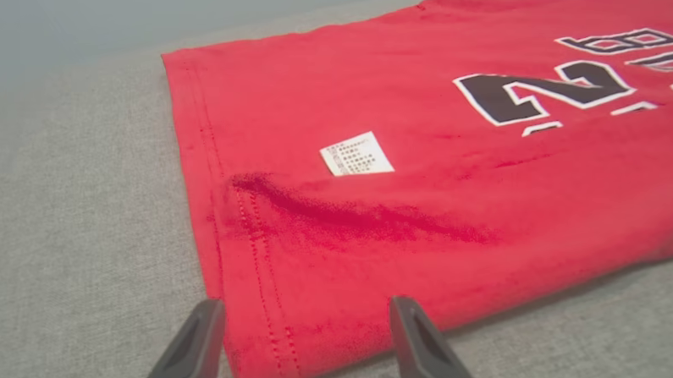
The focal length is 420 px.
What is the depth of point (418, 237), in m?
0.15
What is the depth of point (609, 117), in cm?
18.2
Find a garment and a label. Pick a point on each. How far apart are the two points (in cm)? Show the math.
Garment: at (591, 141), depth ≈ 17.4 cm
Label: at (354, 156), depth ≈ 17.8 cm
Offset across the image ≈ 10.1 cm
Depth offset = 17.8 − 17.4 = 0.4 cm
Total distance = √(offset across the image² + depth offset²) = √(10.1² + 0.4²) = 10.1 cm
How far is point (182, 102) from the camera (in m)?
0.23
